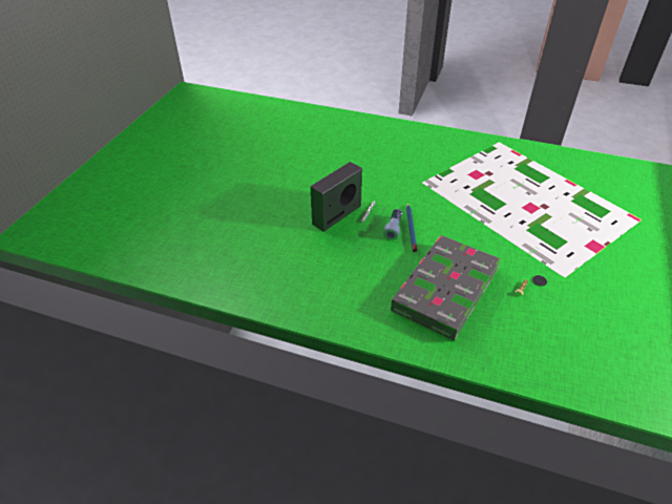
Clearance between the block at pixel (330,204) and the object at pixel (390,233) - 58 mm
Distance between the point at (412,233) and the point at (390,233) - 35 mm
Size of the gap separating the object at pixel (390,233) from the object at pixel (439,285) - 59 mm
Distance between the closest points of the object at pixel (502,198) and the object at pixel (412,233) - 64 mm
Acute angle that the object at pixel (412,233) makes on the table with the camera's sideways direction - 90 degrees
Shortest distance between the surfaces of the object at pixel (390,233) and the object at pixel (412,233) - 11 mm
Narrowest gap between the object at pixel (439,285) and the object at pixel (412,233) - 22 mm
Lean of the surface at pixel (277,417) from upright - 0 degrees
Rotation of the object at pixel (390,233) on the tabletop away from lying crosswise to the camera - 74 degrees
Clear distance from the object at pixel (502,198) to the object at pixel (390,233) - 98 mm
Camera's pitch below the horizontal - 44 degrees
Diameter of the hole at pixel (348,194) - 39 mm
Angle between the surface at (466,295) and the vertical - 90 degrees
